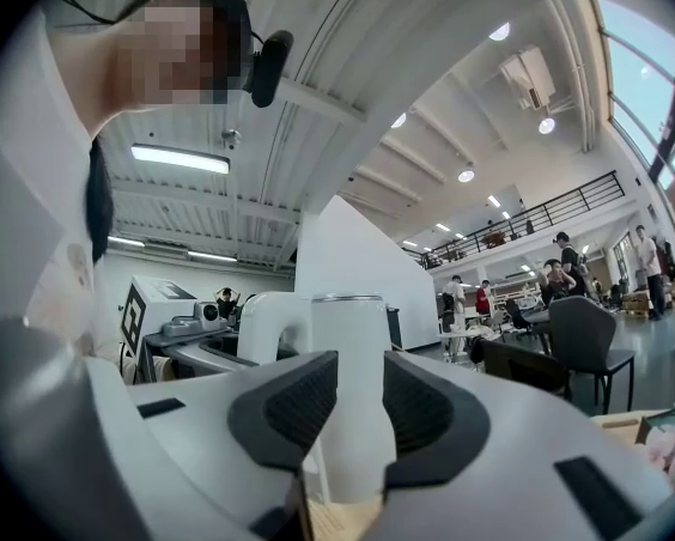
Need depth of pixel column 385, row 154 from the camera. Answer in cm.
494.5
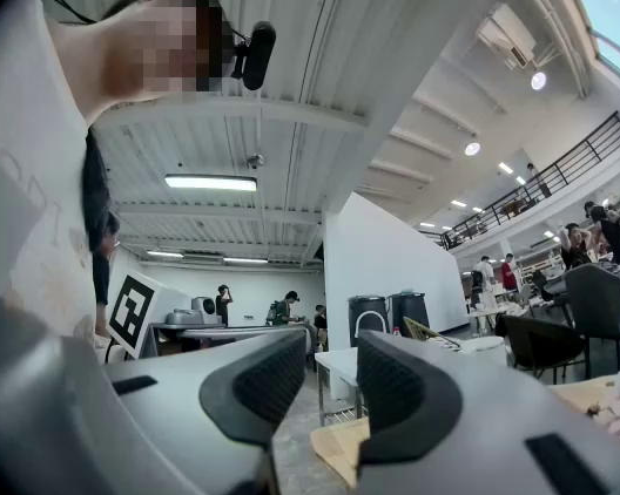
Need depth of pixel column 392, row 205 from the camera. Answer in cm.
713.8
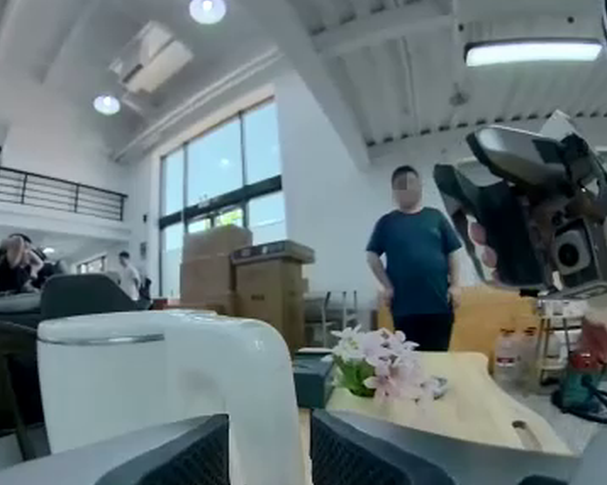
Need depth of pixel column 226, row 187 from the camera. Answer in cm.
467.2
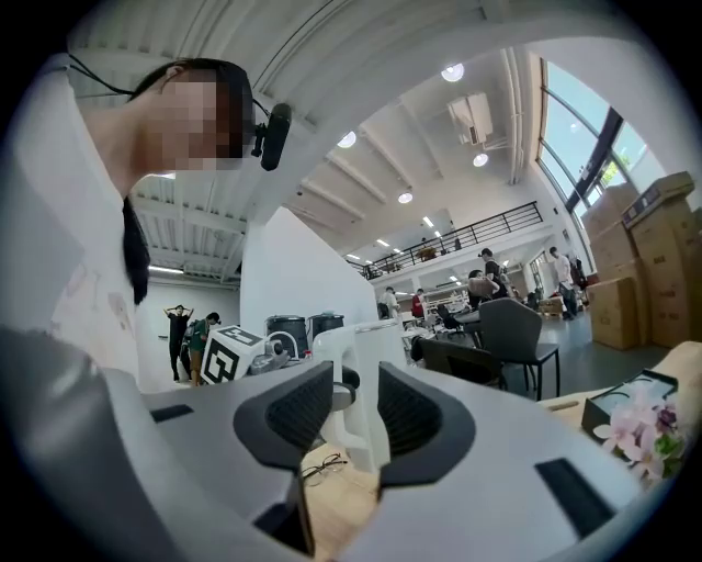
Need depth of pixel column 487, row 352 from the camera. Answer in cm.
64.6
